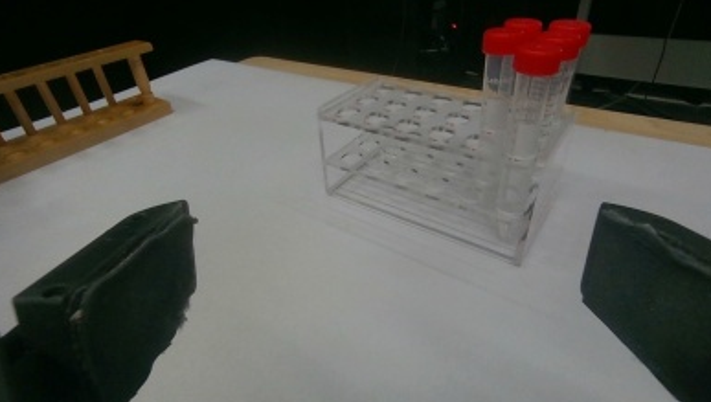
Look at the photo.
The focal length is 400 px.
<question>The point at <436, 390> or the point at <63, 208>: which one is farther away from the camera? Answer in a sentence.</question>
<answer>As for the point at <436, 390> and the point at <63, 208>, the farther away is the point at <63, 208>.</answer>
<question>Report the depth value at the point at <6, 327>. (in cm) Answer in a sentence.</question>
<answer>The range from the camera to the point at <6, 327> is 23.4 cm.</answer>
<question>Tell me the distance between the camera and the point at <214, 221>. (in cm) Answer in a sentence.</question>
<answer>The distance between the lens and the point at <214, 221> is 30.6 cm.</answer>
<question>Between the point at <197, 43> and the point at <155, 96>, which is nearer the lens? Answer in a sentence.</question>
<answer>Of the point at <155, 96> and the point at <197, 43>, the camera is closer to the point at <155, 96>.</answer>
